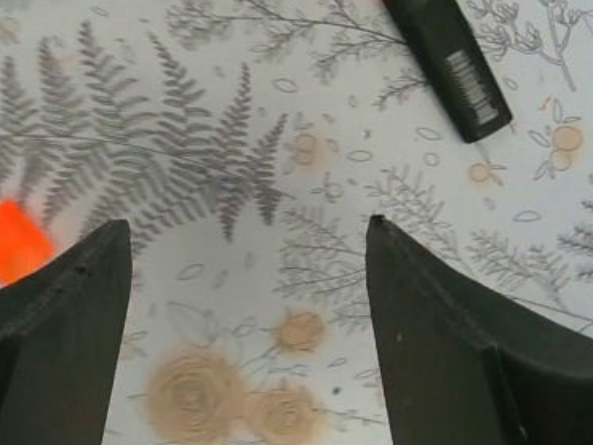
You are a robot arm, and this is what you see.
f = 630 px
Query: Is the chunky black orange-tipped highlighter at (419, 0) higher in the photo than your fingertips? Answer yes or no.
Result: Yes.
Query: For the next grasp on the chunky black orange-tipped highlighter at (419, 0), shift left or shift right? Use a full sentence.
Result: The chunky black orange-tipped highlighter at (419, 0) is positioned to the gripper's right.
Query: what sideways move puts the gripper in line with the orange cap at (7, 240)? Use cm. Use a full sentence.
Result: In the left-right direction, the orange cap at (7, 240) is displaced from the claw by 10.3 centimetres to the left.
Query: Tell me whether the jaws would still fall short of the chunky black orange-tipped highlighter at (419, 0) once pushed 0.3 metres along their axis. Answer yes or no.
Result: No.
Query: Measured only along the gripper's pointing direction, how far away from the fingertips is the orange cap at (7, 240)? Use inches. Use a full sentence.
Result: The remaining forward travel before the fingers are even with the orange cap at (7, 240) is 2.3 inches.
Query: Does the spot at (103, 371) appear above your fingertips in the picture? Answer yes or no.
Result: No.
